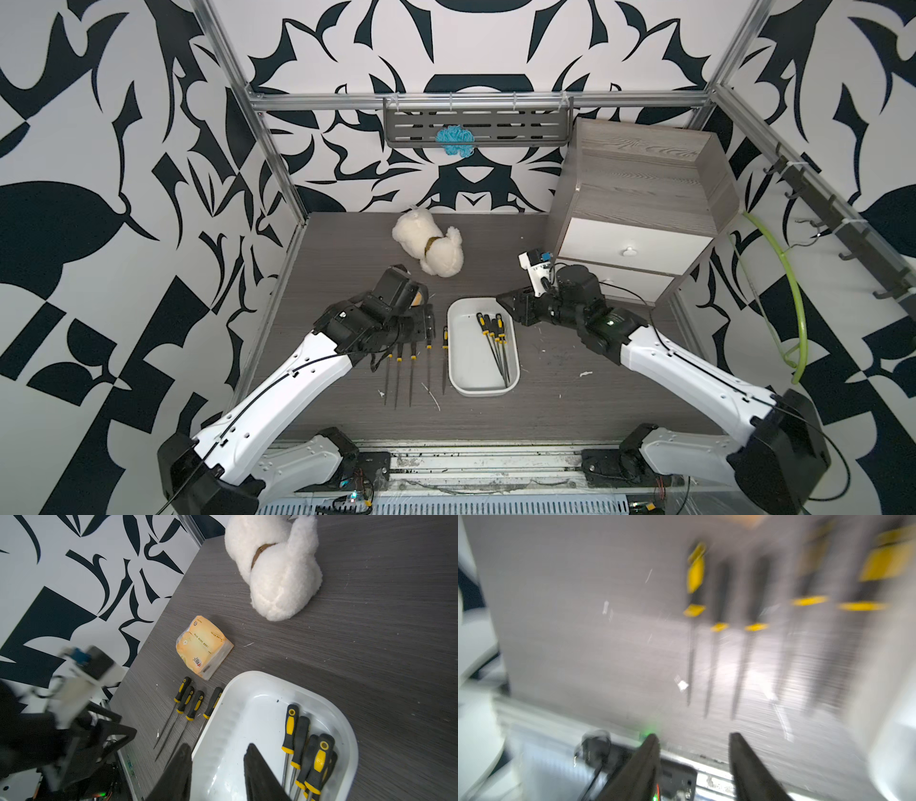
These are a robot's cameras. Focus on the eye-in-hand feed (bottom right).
Quick sanity check: the files @ (718, 627) more than 30 centimetres out from the camera?
No
If I'm looking through this camera, how far away is the spot at (713, 563), in centimetres?
15.0 centimetres
Determine whether the spot at (777, 743) or the spot at (652, 558) is closer to the camera.
The spot at (652, 558)
Which one is closer up, the spot at (770, 706) or the spot at (590, 731)?
The spot at (770, 706)
8 centimetres — is the spot at (812, 761) closer than that to the camera?
No
What distance is the spot at (525, 691) from the camera at, in centimetres?
27.5 centimetres
